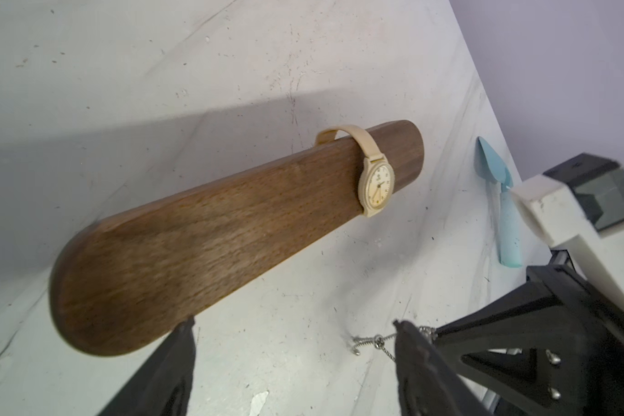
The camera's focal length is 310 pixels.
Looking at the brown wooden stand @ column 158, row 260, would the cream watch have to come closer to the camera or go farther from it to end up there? Closer.
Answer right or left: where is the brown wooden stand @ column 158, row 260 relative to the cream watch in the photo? Left.
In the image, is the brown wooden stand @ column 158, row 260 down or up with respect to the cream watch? Down.
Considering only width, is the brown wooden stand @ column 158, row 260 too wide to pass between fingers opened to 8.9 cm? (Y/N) N.
